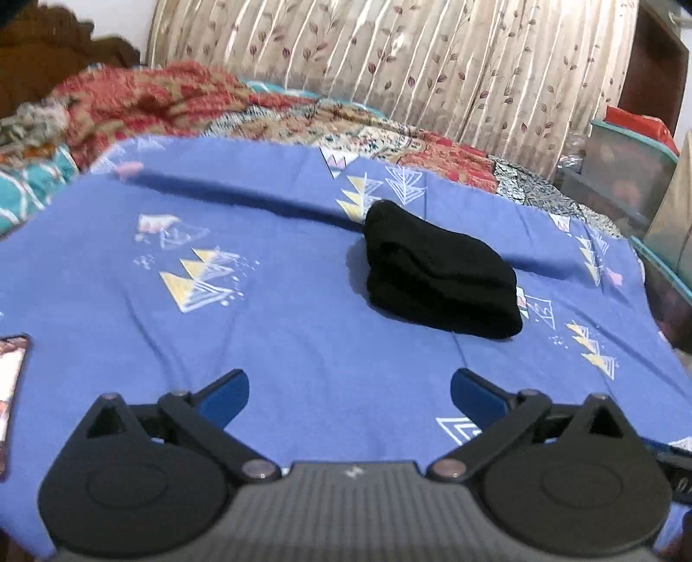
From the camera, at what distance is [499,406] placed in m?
0.096

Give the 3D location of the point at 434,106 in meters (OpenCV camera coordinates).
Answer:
(0.326, -0.779, 1.124)

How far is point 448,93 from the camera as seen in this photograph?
1077 millimetres

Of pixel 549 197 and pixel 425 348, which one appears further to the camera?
pixel 549 197

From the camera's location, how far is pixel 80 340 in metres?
0.229

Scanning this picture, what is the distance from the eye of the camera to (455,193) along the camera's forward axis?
0.616 m

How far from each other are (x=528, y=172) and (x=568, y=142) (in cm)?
50.3

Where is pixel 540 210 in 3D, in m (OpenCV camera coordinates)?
(0.459, -0.217, 0.680)

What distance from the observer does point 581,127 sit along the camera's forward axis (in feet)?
3.448

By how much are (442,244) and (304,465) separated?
403mm

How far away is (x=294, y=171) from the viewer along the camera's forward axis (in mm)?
566

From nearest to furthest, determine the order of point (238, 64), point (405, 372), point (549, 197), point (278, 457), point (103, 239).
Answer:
point (278, 457)
point (405, 372)
point (103, 239)
point (549, 197)
point (238, 64)

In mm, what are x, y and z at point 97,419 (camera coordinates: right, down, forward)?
(-75, 35, 68)

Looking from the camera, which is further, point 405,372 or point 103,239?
point 103,239

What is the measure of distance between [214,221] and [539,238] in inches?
25.33

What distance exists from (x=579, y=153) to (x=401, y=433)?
1.509 metres

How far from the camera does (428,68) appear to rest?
1.017 metres

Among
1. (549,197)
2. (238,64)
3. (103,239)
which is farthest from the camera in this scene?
(238,64)

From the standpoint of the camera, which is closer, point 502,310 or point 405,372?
point 405,372

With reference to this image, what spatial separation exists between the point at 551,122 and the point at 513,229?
37.60 inches

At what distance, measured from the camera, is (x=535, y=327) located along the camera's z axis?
0.443 meters

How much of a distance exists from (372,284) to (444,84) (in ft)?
3.677

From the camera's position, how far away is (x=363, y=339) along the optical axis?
1.133 feet
